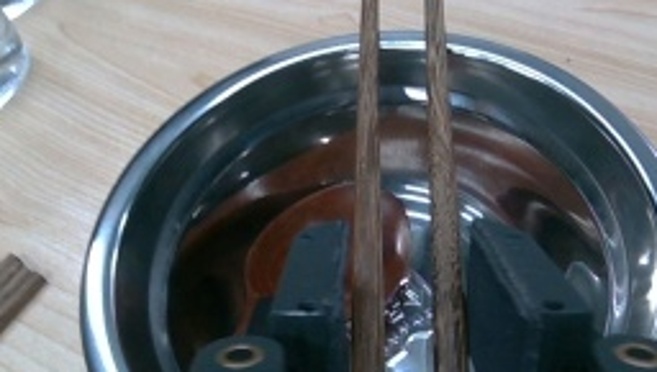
Need depth of the spot at 68,196 from the camera.
A) 0.215 m B) 0.391 m
A)
Along the viewing direction, how far away is the spot at 411,83?
A) 0.080 m B) 0.165 m
B)
Camera distance of the spot at 68,347?
A) 0.296 m B) 0.103 m C) 0.174 m
C)
The spot at 653,32: less than 0.1 m from camera?
A) Yes B) No
B)
Distance of the spot at 391,55 relative to the spot at 83,21?
A) 0.315 m B) 0.189 m
B)
What's the range from the camera to the spot at 391,55?
A) 0.101 m B) 0.062 m C) 0.163 m
C)
how far away is the spot at 83,21 from the camera in this shot
A) 0.286 m B) 0.503 m
A)
How far off is the spot at 494,3 from whoever took this picture?
A) 0.251 m B) 0.387 m C) 0.922 m D) 0.598 m
A)
